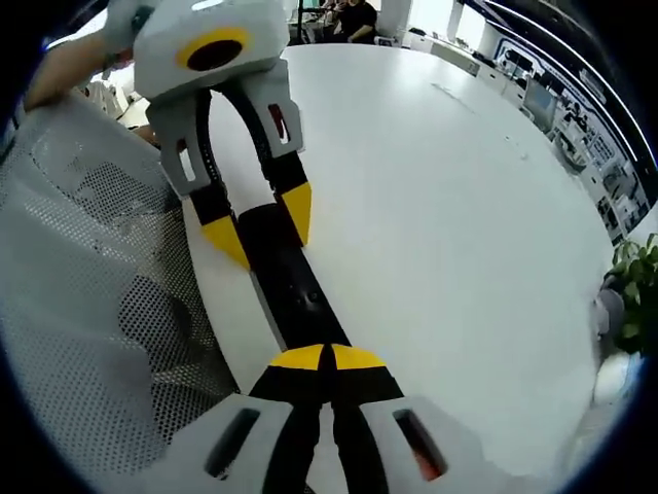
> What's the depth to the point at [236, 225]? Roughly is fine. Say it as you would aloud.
Fourteen centimetres.
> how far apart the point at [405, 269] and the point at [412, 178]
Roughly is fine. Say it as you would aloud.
Eleven centimetres.
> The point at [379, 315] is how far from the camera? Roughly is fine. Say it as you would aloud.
Fifteen centimetres.
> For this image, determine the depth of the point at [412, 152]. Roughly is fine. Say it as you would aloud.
Twenty-three centimetres.
